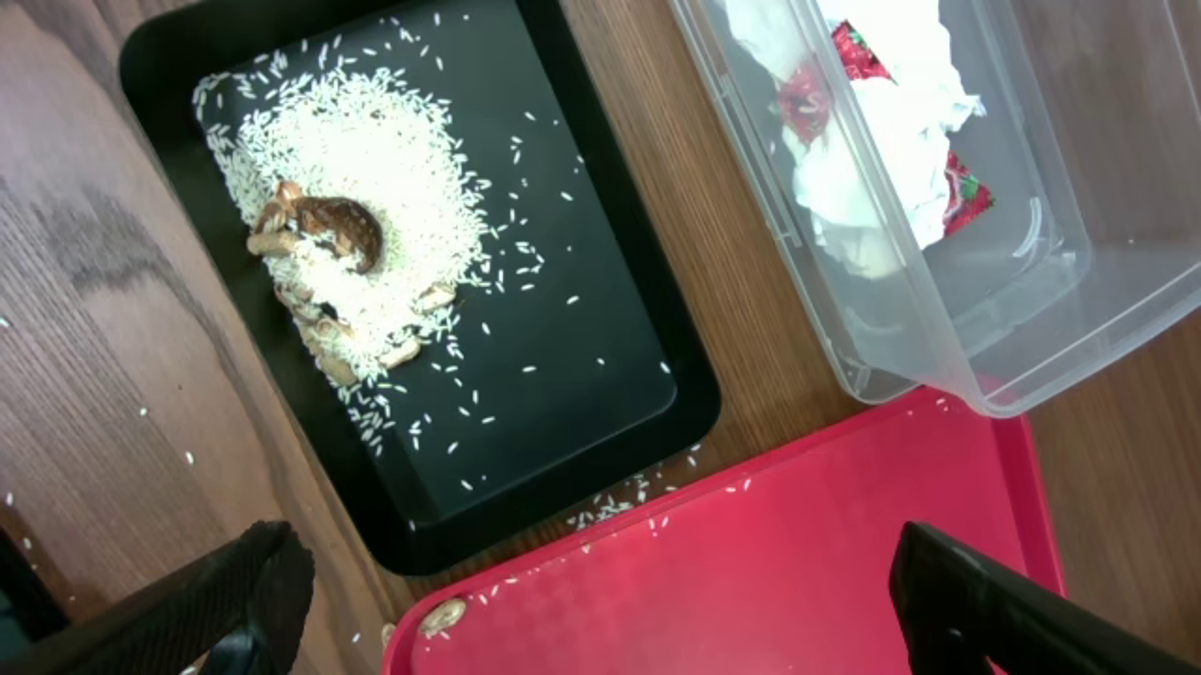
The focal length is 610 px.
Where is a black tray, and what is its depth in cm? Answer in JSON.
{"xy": [593, 420], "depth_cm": 34.0}
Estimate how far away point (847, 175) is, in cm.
29.9
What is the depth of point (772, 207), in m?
0.347
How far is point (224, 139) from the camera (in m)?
0.291
